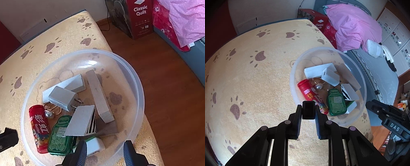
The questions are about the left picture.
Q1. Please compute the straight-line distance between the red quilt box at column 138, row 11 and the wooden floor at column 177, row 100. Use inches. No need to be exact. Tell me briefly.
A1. Straight line: 35 inches.

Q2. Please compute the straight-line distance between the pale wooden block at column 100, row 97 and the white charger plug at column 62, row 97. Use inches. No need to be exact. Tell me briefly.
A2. Straight line: 3 inches.

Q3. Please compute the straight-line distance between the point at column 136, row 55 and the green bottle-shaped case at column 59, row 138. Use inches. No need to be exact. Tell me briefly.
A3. Straight line: 46 inches.

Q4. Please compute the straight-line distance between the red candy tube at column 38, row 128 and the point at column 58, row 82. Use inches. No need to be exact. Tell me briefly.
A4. Straight line: 4 inches.

